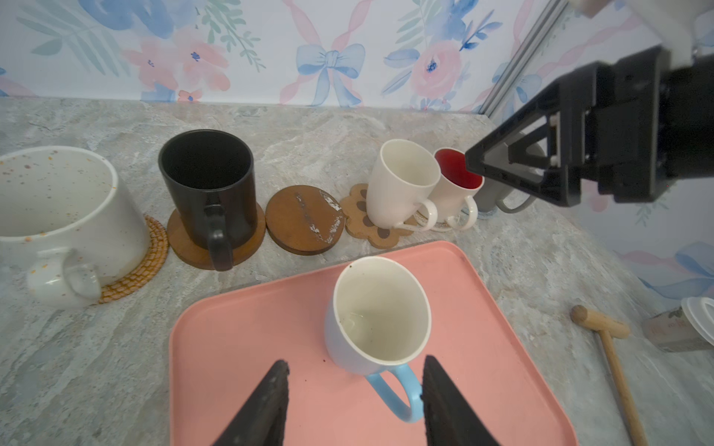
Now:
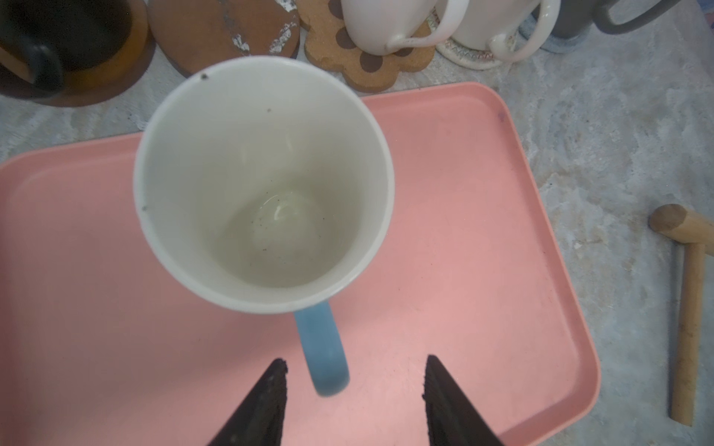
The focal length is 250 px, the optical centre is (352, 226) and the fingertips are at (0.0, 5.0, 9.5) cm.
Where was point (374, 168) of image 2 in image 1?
[418, 299]
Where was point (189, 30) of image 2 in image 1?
[286, 223]
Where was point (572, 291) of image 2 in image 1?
[538, 371]
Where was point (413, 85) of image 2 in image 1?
[408, 243]
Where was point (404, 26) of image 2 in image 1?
[402, 219]
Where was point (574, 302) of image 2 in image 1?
[541, 379]
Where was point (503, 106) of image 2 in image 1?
[462, 252]
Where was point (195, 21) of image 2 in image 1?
[289, 219]
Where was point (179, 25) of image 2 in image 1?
[281, 221]
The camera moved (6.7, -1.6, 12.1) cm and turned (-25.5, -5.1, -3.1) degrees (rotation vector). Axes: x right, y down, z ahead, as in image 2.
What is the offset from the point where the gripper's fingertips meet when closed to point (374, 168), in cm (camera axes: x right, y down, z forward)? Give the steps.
Same point in image 1: (418, 299)
Lens distortion: small
With the camera's turn undone = (418, 299) rotated by (25.5, 5.1, 3.1) degrees = (439, 190)
Disparity in x = 439 - 374 = 65 px
Pixels from centre = 439 - 352 = 87 px
Depth = (focal length × move right - pixels from centre × move ahead) / disparity = (250 × 6.7 - 87 × 12.1) / 65 = (1675 - 1052.7) / 65 = 622.3 / 65 = 9.6 cm
Right of the camera ≈ 0.9 cm
Down from the camera ≈ -2.1 cm
Offset = (right, down, depth) - fingertips = (0.9, -2.1, 9.6) - (0.0, 5.0, 9.5) = (0.9, -7.1, 0.1) cm
Between the fingers? no
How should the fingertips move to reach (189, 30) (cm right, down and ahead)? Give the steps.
Same point in image 1: (286, 223)
Lens distortion: small
With the camera's turn undone = (286, 223) rotated by (25.5, 5.1, 3.1) degrees = (307, 101)
Disparity in x = 307 - 189 = 118 px
Pixels from centre = 307 - 352 = -45 px
Depth = (focal length × move right - pixels from centre × move ahead) / disparity = (250 × 6.7 - (-45) × 12.1) / 118 = (1675 - (-544.5)) / 118 = 2219.5 / 118 = 18.8 cm
Right of the camera ≈ -12.2 cm
Down from the camera ≈ -13.9 cm
Offset = (right, down, depth) - fingertips = (-12.2, -13.9, 18.8) - (0.0, 5.0, 9.5) = (-12.2, -18.9, 9.3) cm
Between the fingers? no
